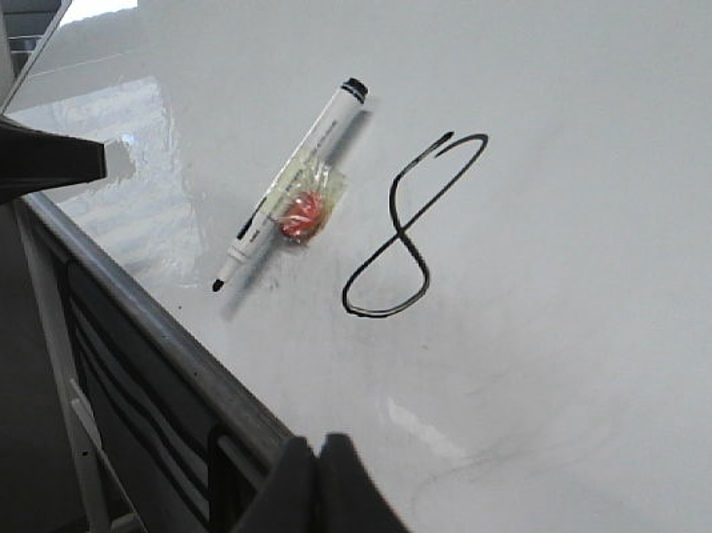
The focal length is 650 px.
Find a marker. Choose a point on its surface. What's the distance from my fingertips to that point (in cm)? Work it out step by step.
Where the fingertips would meet: at (319, 483), depth ~ 11.7 cm
Marker: at (342, 109), depth ~ 35.8 cm
Forward = object depth - fingertip depth = 35.8 - 11.7 = 24.1 cm
Right of the fingertips ~ 1.4 cm
Down from the fingertips ~ -13.9 cm
Straight-line distance = sqrt(forward**2 + right**2 + down**2) = sqrt(24.1**2 + 1.4**2 + (-13.9)**2) = 27.9 cm
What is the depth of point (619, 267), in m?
0.24
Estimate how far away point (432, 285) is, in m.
0.29
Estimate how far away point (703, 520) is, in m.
0.20
